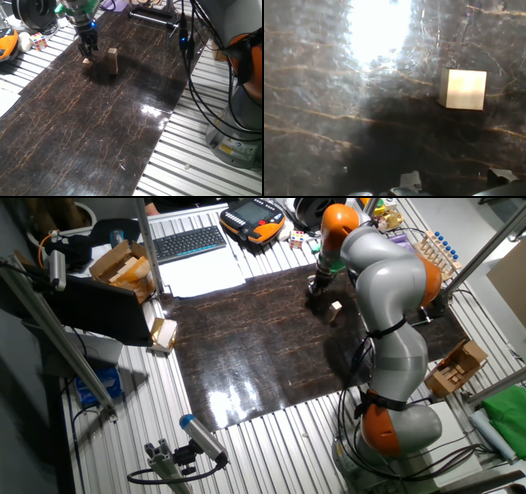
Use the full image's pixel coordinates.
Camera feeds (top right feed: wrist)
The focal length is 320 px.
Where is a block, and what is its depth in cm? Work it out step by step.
Location: (462, 89)
Edges: (440, 88), (485, 91)
Size in pixels = √((485 − 440)² + (91 − 88)²) = 45 px
Real size ≈ 3.6 cm
Depth = focal length × real size ÷ size in pixels = 320 × 3.6 ÷ 45 = 25.6 cm
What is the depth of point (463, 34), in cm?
27.1
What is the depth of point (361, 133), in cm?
27.7
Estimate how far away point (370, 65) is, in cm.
27.0
